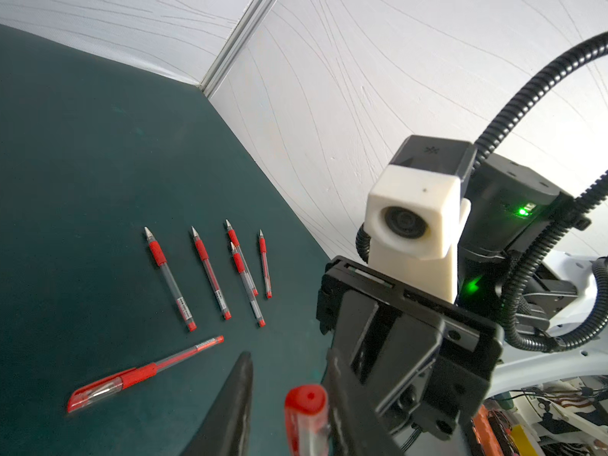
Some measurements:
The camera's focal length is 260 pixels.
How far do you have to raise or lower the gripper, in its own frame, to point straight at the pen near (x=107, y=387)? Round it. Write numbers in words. Twelve centimetres down.
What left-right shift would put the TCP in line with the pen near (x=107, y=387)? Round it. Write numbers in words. Fifteen centimetres left.
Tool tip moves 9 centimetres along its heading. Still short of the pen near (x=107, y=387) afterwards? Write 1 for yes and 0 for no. 0
